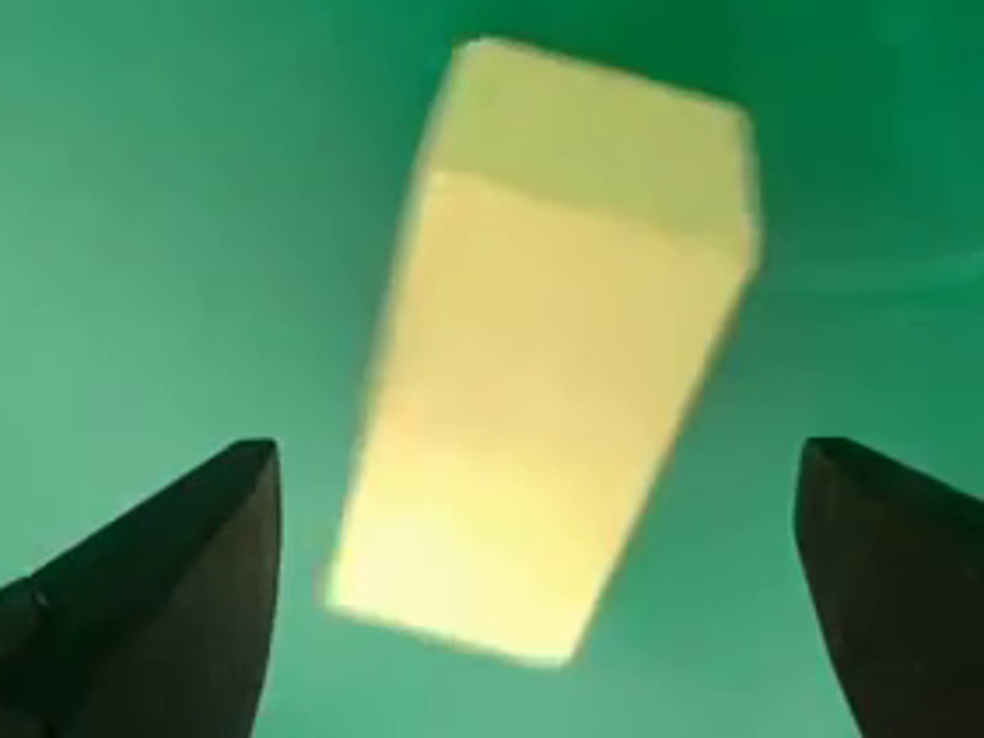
1. Give me the width of the pale yellow bar block, please.
Approx. 0.032 m
2. Check the length of the pale yellow bar block.
Approx. 0.072 m
